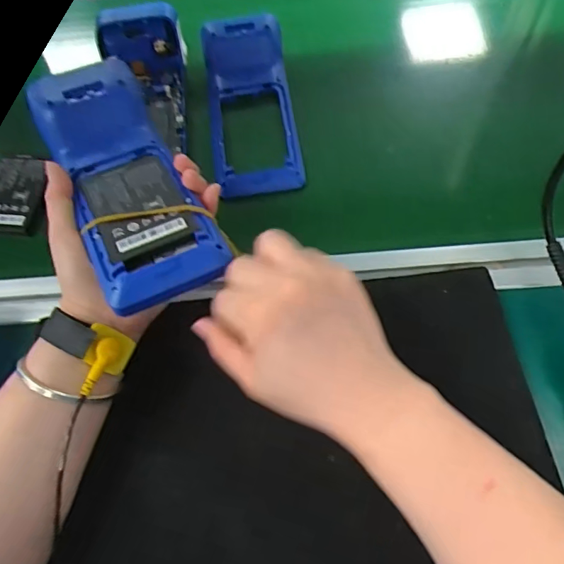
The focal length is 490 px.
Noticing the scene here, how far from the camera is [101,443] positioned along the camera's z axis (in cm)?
32.4

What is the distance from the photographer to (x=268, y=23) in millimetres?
497

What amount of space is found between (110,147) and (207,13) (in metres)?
0.272

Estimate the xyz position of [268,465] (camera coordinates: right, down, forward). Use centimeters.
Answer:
(-0.9, 12.3, 32.9)

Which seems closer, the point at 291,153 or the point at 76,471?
the point at 76,471

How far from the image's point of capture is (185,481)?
330 mm

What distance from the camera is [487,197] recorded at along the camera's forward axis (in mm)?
879

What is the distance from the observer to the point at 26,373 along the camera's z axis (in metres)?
0.316

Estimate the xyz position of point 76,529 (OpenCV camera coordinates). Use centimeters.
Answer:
(-12.7, 15.3, 30.4)

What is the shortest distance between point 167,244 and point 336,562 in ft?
0.743

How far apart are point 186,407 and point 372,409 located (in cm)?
16.1

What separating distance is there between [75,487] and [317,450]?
6.08 inches

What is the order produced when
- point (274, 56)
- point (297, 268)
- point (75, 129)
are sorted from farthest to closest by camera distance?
point (274, 56), point (75, 129), point (297, 268)

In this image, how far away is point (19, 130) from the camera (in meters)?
0.502

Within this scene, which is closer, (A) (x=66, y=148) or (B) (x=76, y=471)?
(B) (x=76, y=471)

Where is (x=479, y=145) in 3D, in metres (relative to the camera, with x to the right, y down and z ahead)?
(0.335, -0.232, 0.833)

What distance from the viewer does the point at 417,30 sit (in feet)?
2.291

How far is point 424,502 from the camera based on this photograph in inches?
9.71

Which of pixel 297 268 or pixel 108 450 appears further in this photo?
pixel 108 450

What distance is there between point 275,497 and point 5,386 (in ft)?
0.609

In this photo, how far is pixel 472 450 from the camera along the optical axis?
9.41 inches

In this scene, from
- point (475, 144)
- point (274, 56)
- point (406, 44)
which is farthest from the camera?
point (475, 144)

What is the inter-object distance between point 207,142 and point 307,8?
291mm
